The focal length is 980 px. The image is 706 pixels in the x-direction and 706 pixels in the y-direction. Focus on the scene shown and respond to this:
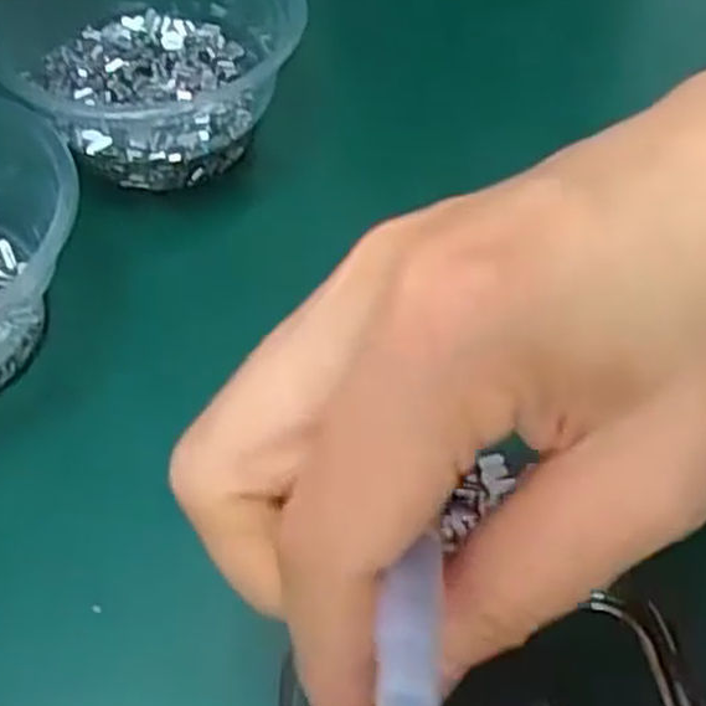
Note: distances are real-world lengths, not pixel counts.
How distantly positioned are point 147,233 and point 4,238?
53mm

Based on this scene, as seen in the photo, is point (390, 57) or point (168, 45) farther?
point (390, 57)

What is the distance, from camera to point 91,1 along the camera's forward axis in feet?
1.249

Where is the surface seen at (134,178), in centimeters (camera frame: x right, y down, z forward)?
(-8.0, -6.4, 35.7)

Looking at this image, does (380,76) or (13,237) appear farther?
(380,76)

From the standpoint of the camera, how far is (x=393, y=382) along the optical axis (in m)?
0.143

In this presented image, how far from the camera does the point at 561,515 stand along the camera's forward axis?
6.32 inches

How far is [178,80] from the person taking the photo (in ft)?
1.212

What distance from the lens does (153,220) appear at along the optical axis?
0.363 m

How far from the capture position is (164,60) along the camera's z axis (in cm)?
37.7

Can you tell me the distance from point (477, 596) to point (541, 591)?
0.035 feet

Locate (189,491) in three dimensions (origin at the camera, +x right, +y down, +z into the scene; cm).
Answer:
(-2.8, 2.3, 16.6)

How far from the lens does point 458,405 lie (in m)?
0.142

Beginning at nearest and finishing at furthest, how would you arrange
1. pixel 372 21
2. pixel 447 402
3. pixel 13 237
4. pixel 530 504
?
1. pixel 447 402
2. pixel 530 504
3. pixel 13 237
4. pixel 372 21

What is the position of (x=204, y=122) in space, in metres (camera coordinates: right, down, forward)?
(-0.053, -0.083, 0.349)

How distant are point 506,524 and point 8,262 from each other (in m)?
0.223

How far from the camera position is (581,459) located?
15.8 centimetres

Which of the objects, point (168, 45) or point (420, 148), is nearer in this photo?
point (168, 45)

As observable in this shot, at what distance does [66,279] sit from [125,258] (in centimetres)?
2.6

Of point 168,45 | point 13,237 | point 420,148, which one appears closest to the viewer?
point 13,237

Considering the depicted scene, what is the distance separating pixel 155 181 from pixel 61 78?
0.056 metres

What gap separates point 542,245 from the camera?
0.147 metres
